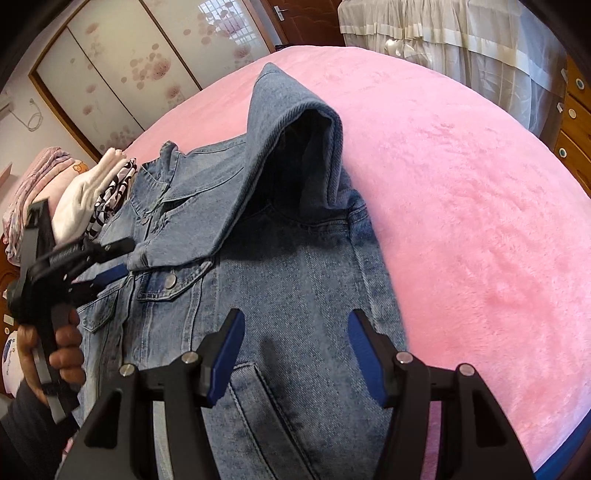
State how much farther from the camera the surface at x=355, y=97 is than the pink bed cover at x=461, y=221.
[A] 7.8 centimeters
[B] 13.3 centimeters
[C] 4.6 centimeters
B
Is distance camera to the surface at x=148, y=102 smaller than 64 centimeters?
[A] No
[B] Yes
A
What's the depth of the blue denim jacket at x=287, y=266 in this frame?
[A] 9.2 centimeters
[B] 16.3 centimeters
B
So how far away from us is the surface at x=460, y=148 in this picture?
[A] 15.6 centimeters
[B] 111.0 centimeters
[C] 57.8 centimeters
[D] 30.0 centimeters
A
